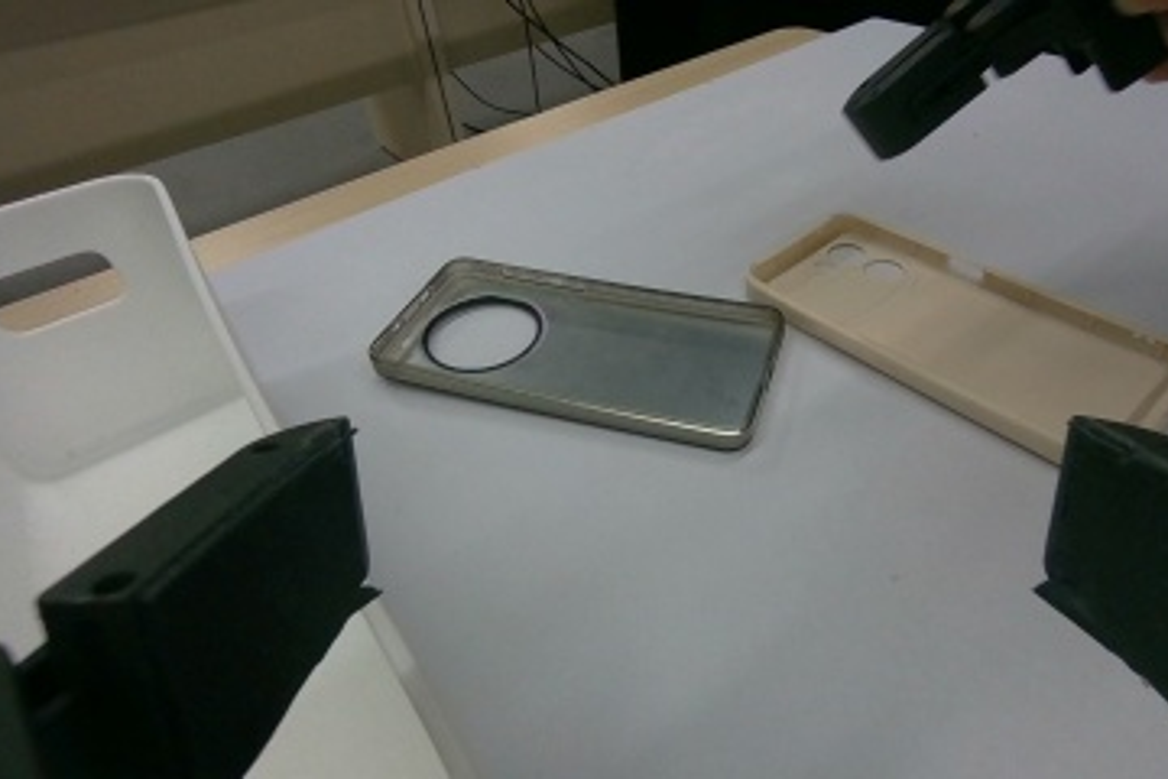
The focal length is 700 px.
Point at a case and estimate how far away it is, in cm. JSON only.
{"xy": [994, 348], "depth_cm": 28.2}
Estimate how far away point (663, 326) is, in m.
0.31
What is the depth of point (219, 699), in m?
0.06
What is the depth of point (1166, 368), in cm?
26.4
